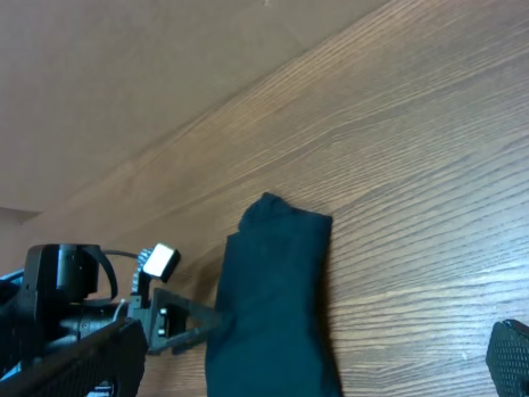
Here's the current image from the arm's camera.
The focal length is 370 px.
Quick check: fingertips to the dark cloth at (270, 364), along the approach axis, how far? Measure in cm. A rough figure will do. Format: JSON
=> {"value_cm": 23}
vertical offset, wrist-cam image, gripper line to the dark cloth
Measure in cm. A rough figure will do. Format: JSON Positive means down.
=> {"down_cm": 27}
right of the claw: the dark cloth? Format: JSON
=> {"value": false}
